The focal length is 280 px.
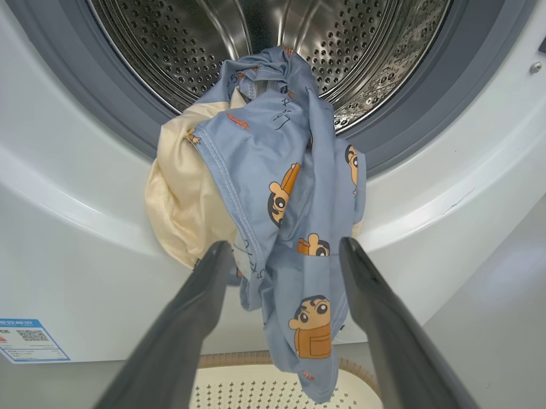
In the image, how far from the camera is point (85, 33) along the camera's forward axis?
0.172 metres

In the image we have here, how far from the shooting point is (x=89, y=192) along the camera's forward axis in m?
0.209

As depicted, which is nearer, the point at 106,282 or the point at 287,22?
the point at 106,282

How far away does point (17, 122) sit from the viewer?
17.1cm

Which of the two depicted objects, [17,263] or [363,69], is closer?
[17,263]

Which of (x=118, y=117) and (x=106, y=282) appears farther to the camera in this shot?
(x=106, y=282)

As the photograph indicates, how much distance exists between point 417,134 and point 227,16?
351 millimetres

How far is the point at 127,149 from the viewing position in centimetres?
19.3

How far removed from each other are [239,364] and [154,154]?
0.680 ft

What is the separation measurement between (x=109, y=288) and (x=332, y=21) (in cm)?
46.6

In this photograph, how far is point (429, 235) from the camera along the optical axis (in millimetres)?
268

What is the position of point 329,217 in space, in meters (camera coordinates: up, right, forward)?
(-0.009, 0.039, 0.190)

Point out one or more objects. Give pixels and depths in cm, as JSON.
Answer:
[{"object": "steel drum", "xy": [362, 51], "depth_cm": 44.9}, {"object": "grey gasket", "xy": [116, 108], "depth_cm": 17.8}]

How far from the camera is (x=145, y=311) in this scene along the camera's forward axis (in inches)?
11.58

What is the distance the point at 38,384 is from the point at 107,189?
1.045ft

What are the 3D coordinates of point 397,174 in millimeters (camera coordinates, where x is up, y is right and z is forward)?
(27, 111, 240)

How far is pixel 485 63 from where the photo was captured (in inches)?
7.05

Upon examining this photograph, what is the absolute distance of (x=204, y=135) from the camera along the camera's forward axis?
0.178 m
